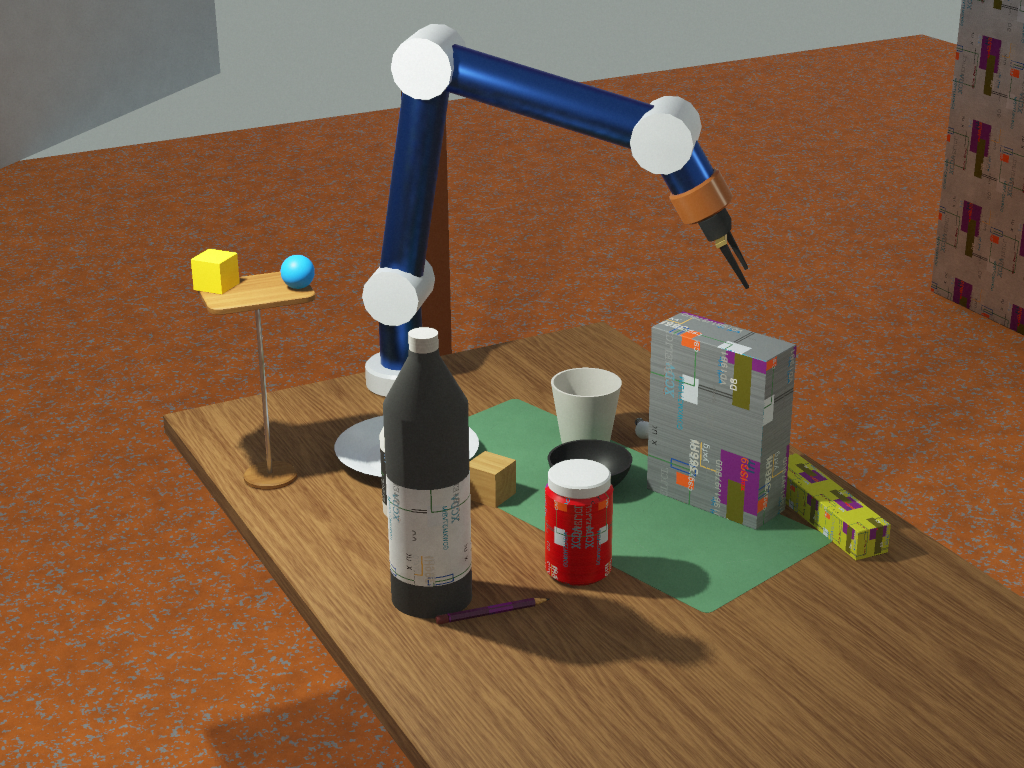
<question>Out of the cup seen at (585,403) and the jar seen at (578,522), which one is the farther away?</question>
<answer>cup</answer>
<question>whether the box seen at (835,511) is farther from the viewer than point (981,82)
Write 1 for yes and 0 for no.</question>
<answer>0</answer>
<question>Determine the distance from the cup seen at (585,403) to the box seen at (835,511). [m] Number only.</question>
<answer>0.35</answer>
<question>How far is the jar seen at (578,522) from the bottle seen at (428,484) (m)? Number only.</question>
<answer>0.18</answer>
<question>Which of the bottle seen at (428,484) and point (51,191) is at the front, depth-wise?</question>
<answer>bottle seen at (428,484)</answer>
